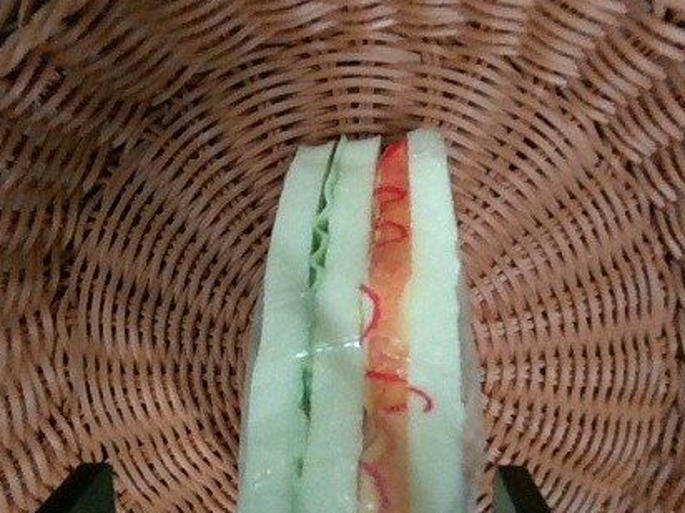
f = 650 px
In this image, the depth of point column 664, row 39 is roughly 17.5 centimeters.
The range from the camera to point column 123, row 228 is 21.9 centimeters.
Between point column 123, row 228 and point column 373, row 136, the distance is 9.0 centimeters.
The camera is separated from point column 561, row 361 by 22.2 centimeters.
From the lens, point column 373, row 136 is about 19.8 centimeters away.
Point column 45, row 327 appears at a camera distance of 22.4 centimeters.
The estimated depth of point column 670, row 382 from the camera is 22.2 centimeters.
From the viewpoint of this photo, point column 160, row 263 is 22.1 centimeters away.
